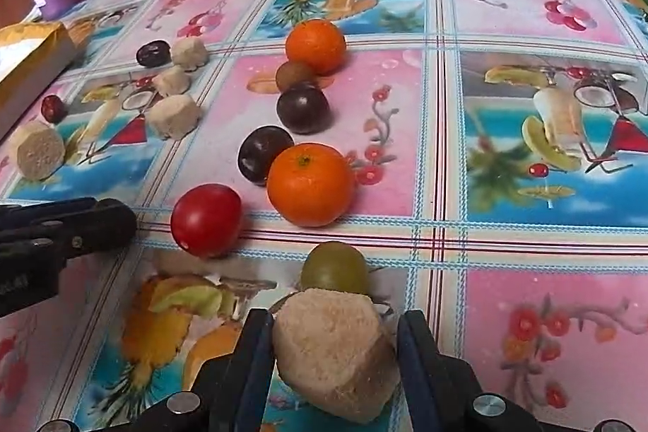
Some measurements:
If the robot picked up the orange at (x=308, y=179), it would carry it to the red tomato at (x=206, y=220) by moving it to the left in the frame.
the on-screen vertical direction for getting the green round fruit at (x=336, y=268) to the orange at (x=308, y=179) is up
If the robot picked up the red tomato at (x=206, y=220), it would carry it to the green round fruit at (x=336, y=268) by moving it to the right in the frame.
